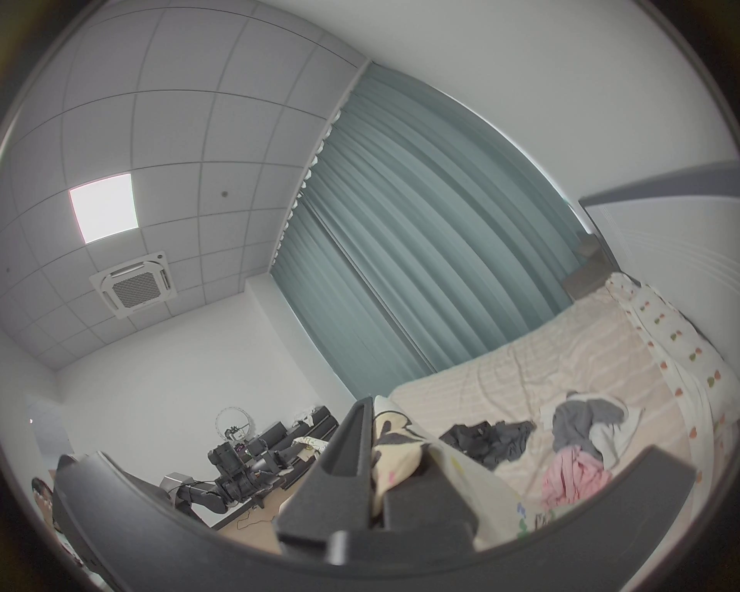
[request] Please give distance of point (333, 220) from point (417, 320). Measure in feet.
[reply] 4 ft
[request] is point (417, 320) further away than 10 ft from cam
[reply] Nope
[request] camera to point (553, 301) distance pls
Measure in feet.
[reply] 4 ft
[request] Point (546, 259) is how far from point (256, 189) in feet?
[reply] 9 ft
